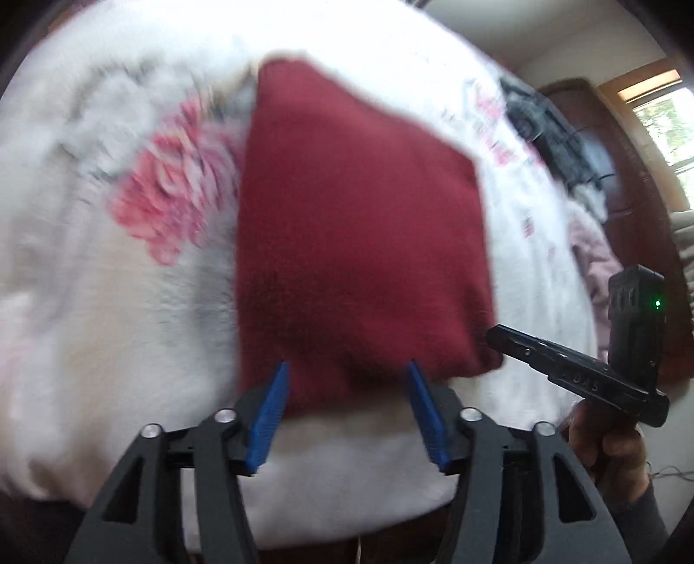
Q: Less than 21 cm between the lens and the spot at pixel (535, 196)? (Y/N)
A: N
Q: Compare the depth of the spot at pixel (343, 271) and the spot at pixel (371, 84). Which is farther? Tell me briefly.
A: Farther: the spot at pixel (371, 84)
Q: Seen from the camera, which is farther off, the spot at pixel (384, 82) or the spot at pixel (160, 157)? Answer in a sentence.
A: That's the spot at pixel (384, 82).
Q: Would you say the spot at pixel (485, 247) sits under 50 cm away from the camera? (Y/N)
A: Y
Q: Based on this photo, what's the distance between the spot at pixel (343, 271) and the spot at pixel (371, 84)? Tell me briefly.
A: approx 32.0 cm
